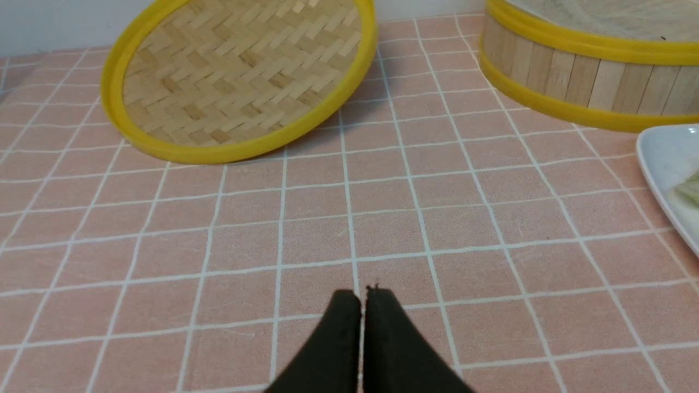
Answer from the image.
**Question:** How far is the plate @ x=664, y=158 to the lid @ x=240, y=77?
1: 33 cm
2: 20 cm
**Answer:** 1

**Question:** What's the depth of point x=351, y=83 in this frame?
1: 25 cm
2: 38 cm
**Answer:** 2

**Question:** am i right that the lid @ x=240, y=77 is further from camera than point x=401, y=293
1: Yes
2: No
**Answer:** 1

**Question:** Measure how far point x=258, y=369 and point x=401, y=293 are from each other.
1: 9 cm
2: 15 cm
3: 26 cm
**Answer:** 1

